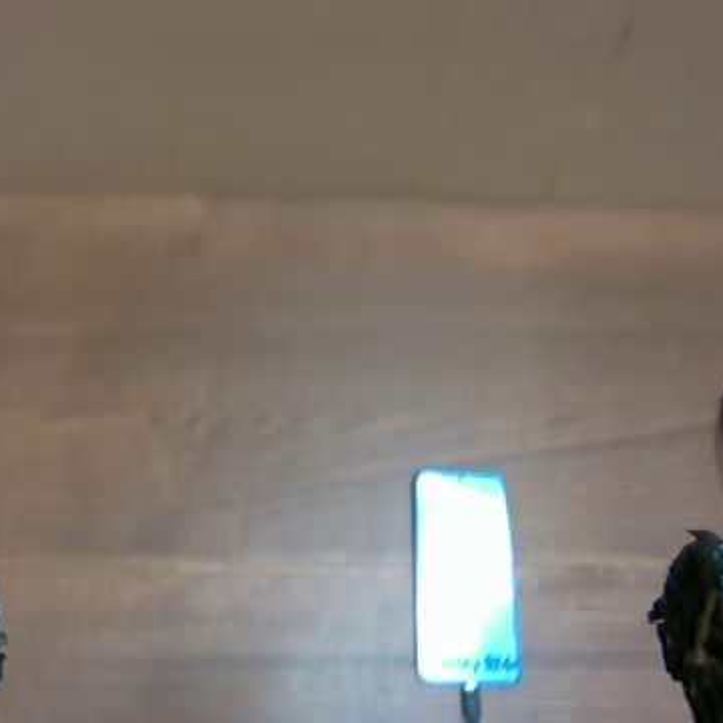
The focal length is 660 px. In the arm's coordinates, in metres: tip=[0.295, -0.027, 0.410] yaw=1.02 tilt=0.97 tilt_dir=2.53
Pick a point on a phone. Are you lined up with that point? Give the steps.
Phone: pixel (466, 605)
Going straight down, the gripper lands at: (265, 698)
Offset right in the image ~ 0.149 m
Offset up in the image ~ 0.063 m
Image right, in the arm's axes = (cos(yaw), sin(yaw)) = (cos(1.02), sin(1.02)) = (0.523, 0.852)
Image up, in the arm's axes = (-sin(yaw), cos(yaw)) = (-0.852, 0.523)
Move = offset right * image right + offset up * image up = 0.149 * (0.523, 0.852) + 0.063 * (-0.852, 0.523) = (0.024, 0.160) m
Goal = tip + move = (0.295, -0.027) + (0.024, 0.160) = (0.319, 0.133) m
Distance to move = sqrt(0.024**2 + 0.160**2) = 0.162 m
Lined up (within 0.02 m)? 0.162 >= 0.02, so no
